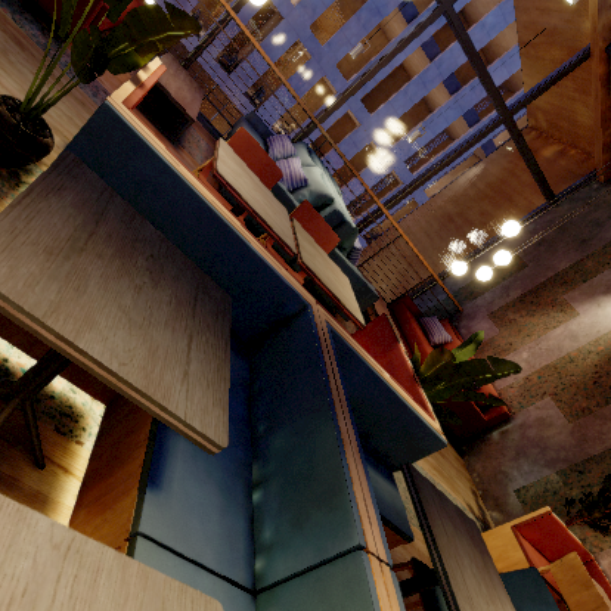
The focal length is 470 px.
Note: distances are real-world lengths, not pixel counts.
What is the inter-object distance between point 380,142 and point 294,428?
25.5 m

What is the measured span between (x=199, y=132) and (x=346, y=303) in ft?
13.1

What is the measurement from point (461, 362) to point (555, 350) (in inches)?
189

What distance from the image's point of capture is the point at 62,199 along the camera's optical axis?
1.06 meters

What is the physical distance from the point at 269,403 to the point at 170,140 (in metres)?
3.74

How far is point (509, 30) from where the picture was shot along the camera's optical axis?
25889mm

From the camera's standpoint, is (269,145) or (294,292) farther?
(269,145)

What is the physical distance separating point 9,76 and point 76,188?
7.82 feet

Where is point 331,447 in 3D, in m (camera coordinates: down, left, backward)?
(0.45, -0.07, -1.46)

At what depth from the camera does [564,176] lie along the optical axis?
9.66m

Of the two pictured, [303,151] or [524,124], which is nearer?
[303,151]

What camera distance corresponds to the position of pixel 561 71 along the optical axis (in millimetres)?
8069

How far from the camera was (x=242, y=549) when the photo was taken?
1340 millimetres

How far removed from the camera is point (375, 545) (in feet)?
4.13

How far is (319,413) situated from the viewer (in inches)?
62.8

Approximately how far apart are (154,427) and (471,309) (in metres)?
8.19

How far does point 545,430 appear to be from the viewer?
6578mm

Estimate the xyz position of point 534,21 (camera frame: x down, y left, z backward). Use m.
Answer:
(-5.19, -4.12, -9.71)

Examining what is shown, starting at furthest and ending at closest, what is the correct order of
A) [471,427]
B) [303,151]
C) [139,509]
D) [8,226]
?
1. [471,427]
2. [303,151]
3. [139,509]
4. [8,226]

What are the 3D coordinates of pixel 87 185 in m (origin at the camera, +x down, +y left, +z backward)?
(-0.31, 0.58, -1.20)

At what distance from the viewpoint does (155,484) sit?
3.96ft

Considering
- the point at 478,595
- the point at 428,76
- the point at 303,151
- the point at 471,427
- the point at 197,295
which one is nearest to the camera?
the point at 197,295

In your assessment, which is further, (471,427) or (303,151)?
(471,427)
